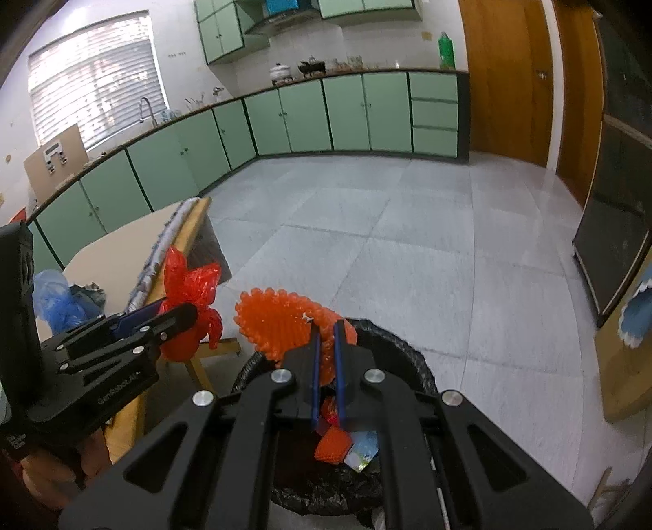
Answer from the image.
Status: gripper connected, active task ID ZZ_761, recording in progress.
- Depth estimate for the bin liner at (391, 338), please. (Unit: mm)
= 397
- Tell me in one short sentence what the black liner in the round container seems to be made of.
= It seems to be made of thin plastic.
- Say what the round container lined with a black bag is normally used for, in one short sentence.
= It is normally used for collecting rubbish.
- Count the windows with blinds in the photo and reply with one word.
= One
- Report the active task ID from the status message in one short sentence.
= The active task ID is ZZ_761.
